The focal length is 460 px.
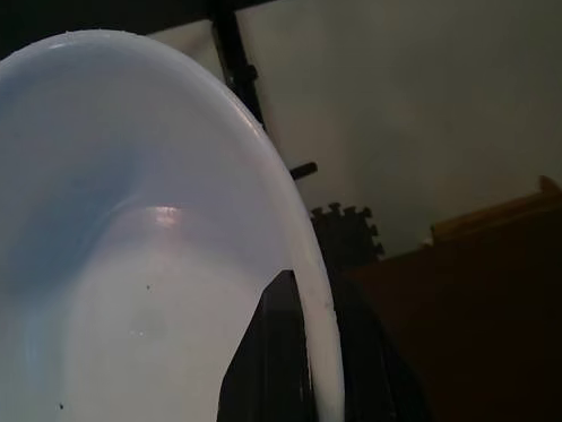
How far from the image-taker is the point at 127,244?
0.137m

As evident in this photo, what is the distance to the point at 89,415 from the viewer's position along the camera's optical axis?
0.131 m

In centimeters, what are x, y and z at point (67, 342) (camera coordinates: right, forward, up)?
(-6.7, 13.8, -4.1)

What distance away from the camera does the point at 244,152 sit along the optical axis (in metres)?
0.080

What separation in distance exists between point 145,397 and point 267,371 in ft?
0.245

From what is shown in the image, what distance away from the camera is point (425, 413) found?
0.068 meters

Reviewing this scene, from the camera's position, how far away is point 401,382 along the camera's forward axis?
70 millimetres

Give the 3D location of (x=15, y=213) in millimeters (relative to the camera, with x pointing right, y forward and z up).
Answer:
(-82, 136, -1)

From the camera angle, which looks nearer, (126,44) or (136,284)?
(126,44)

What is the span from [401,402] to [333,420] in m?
0.011

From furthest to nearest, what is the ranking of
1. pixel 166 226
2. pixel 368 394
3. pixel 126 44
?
pixel 166 226
pixel 126 44
pixel 368 394

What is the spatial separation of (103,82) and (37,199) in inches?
1.97

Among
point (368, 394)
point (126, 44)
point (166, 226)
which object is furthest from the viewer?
point (166, 226)

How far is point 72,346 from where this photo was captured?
13.7 centimetres

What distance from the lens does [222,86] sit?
0.279 ft

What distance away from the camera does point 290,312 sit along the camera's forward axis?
78 millimetres

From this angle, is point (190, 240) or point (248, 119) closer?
point (248, 119)

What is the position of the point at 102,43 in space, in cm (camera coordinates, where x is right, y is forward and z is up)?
(-3.8, 9.6, 3.6)

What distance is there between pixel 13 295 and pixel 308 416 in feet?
0.384

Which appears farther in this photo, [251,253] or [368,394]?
[251,253]

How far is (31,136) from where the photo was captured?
0.408 feet

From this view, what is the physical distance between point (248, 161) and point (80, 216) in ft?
0.272
